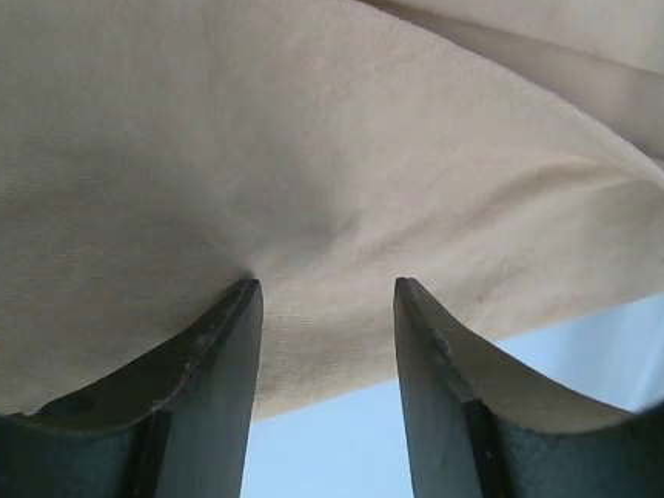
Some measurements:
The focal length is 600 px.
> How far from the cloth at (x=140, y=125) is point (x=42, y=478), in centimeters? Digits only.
8.0
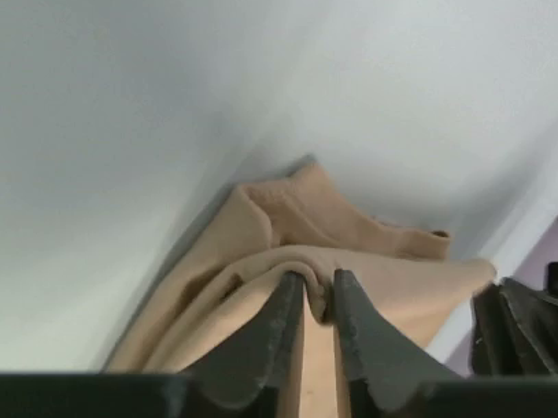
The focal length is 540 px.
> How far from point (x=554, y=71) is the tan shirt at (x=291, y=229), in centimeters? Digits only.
23.8
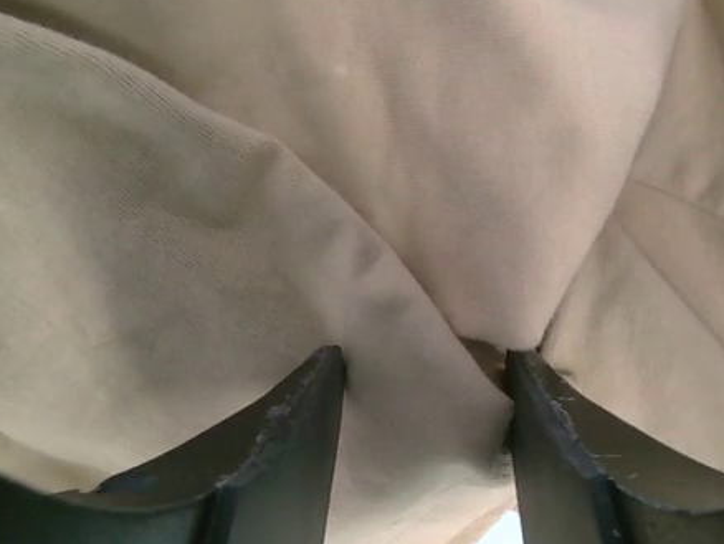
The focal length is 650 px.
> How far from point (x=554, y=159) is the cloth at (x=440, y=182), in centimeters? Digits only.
2.5
